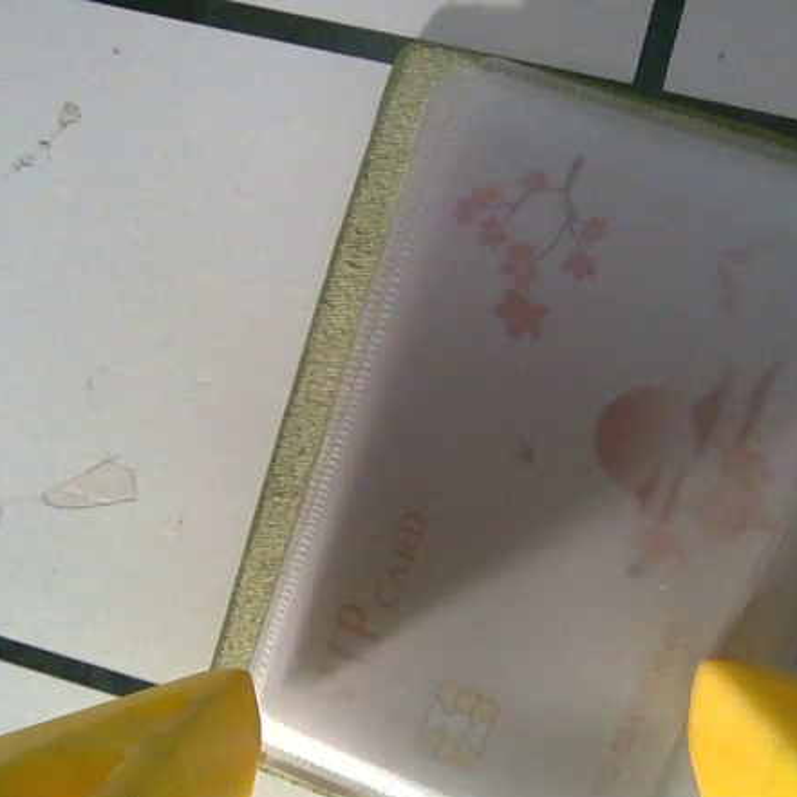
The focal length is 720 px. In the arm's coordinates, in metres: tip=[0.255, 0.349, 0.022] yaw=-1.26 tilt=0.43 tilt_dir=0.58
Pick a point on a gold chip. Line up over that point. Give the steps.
Gold chip: at (459, 723)
Going straight down, the gripper lands at: (472, 704)
Gap right in the image ≈ -0.001 m
Gap up in the image ≈ -0.003 m
Image right, in the arm's axes = (cos(yaw), sin(yaw)) = (cos(-1.26), sin(-1.26)) = (0.306, -0.952)
Image up, in the arm's axes = (-sin(yaw), cos(yaw)) = (0.952, 0.306)
Move = gap right × image right + gap up × image up = -0.001 × (0.306, -0.952) + (-0.003) × (0.952, 0.306) = (-0.003, 0.000) m
New position = tip + move = (0.255, 0.349) + (-0.003, 0.000) = (0.252, 0.349) m
Length of the move = √((-0.003)² + 0.000²) = 0.003 m
Lined up before moving (within 0.02 m)? 0.003 < 0.02, so yes
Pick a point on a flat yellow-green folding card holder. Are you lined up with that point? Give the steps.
Flat yellow-green folding card holder: at (313, 416)
Going straight down, the gripper lands at: (472, 704)
Gap right in the image ≈ -0.022 m
Gap up in the image ≈ 0.037 m
Image right, in the arm's axes = (cos(yaw), sin(yaw)) = (cos(-1.26), sin(-1.26)) = (0.306, -0.952)
Image up, in the arm's axes = (-sin(yaw), cos(yaw)) = (0.952, 0.306)
Move = gap right × image right + gap up × image up = -0.022 × (0.306, -0.952) + 0.037 × (0.952, 0.306) = (0.028, 0.032) m
New position = tip + move = (0.255, 0.349) + (0.028, 0.032) = (0.283, 0.381) m
Length of the move = √(0.028² + 0.032²) = 0.043 m
Lined up (within 0.02 m)? 0.043 ≥ 0.02, so no
